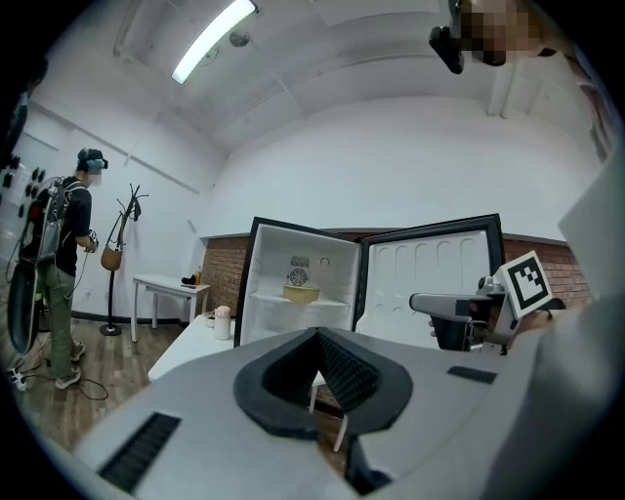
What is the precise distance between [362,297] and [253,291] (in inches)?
15.23

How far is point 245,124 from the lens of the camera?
1.78m

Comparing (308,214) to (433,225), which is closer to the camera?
(433,225)

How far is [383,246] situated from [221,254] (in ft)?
6.76

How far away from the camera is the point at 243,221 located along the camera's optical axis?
61.36 inches

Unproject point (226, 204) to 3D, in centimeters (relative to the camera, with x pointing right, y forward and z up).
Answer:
(-123.8, 186.8, 66.4)

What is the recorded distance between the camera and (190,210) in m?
1.98

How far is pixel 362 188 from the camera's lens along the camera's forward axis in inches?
38.97

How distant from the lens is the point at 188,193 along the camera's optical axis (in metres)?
1.91

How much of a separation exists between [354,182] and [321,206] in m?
0.32

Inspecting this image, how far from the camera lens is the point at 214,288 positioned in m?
1.77

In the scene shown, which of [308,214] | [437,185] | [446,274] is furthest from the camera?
[308,214]

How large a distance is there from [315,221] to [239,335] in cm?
89.7

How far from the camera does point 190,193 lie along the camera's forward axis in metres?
1.94

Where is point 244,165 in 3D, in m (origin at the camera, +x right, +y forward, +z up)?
(-1.037, 1.930, 1.299)

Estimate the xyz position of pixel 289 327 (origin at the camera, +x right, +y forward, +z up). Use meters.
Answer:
(-0.110, 0.636, -0.357)

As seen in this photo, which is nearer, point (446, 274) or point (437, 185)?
point (446, 274)

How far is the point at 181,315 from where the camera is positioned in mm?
1636

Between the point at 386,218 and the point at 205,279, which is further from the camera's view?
the point at 205,279

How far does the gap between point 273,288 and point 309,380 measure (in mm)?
600

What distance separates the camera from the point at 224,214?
71.96 inches

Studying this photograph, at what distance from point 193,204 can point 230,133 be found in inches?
54.44

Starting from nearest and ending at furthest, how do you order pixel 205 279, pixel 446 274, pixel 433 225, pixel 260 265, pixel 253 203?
pixel 446 274 < pixel 433 225 < pixel 260 265 < pixel 253 203 < pixel 205 279
